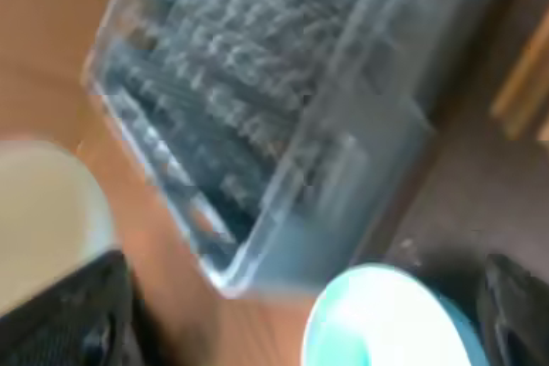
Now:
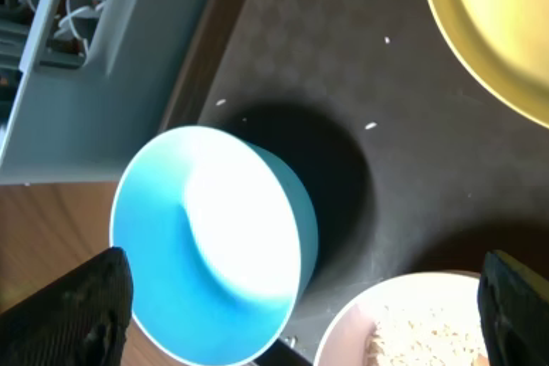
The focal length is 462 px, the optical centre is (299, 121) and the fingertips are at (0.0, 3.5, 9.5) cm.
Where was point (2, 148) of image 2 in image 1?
[240, 259]
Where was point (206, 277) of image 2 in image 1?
out of view
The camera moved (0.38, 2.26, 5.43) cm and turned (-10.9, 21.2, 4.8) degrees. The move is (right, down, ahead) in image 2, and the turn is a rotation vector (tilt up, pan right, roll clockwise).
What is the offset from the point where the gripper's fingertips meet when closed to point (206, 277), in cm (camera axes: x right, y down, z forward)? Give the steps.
In image 1: out of view, so can't triangulate
Estimated depth ≈ 27.6 cm
Right of the camera = (x − centre x) × depth / focal length = (206 − 299) × 27.6 / 462 = -5.6 cm
Down from the camera = (y − centre y) × depth / focal length = (277 − 121) × 27.6 / 462 = 9.3 cm
Offset = (right, down, depth) − fingertips = (-5.6, 9.3, 27.6) − (0.0, 3.5, 9.5) = (-5.6, 5.8, 18.1) cm
Is that point where the fingertips would close? no
